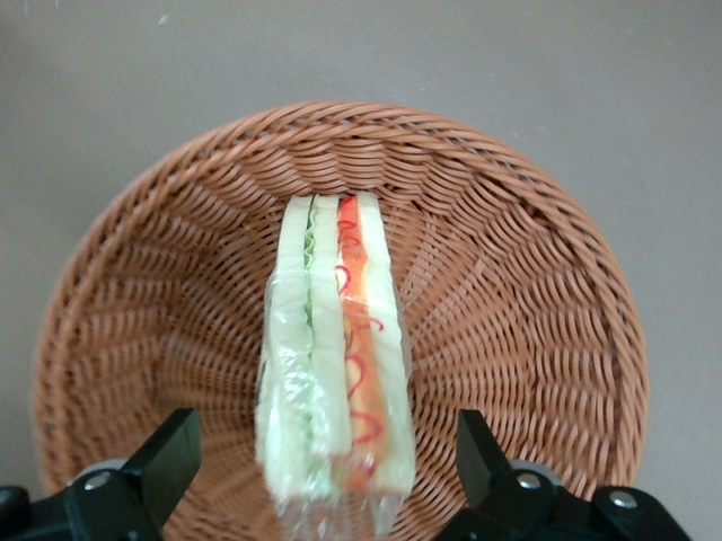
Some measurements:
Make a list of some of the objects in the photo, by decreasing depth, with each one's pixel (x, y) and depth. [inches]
- brown wicker basket: [517, 309]; 9.8 in
- wrapped sandwich: [334, 428]; 5.4 in

